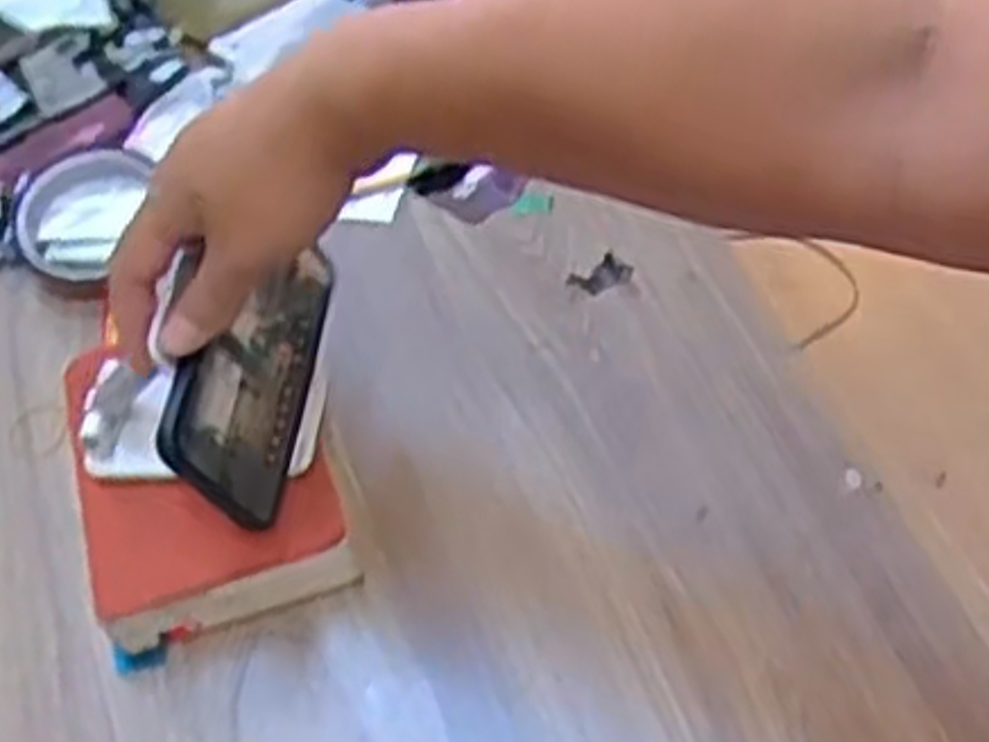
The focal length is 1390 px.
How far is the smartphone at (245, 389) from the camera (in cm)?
64.2
